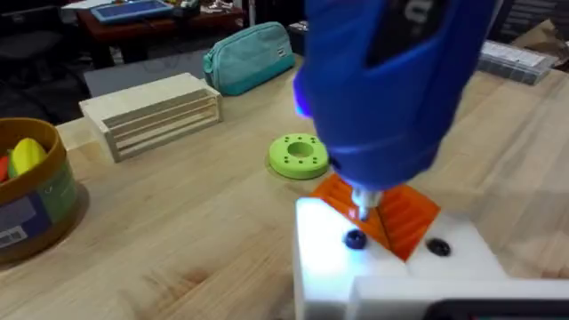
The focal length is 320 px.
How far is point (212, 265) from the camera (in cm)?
33.2
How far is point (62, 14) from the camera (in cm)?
257.9
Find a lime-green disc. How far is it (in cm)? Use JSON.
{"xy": [299, 156], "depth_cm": 47.7}
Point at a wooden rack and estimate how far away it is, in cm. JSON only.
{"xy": [150, 112], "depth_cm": 49.1}
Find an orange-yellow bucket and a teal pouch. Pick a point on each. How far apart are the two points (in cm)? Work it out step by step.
Orange-yellow bucket: pixel (36, 200), depth ~ 30.6 cm
Teal pouch: pixel (249, 54), depth ~ 63.9 cm
Gap across the image ~ 30.1 cm
Depth gap = 63.9 - 30.6 = 33.3 cm
Distance = sqrt(gap across the image**2 + depth gap**2) = sqrt(30.1**2 + 33.3**2) = 44.9 cm
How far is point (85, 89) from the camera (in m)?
2.57
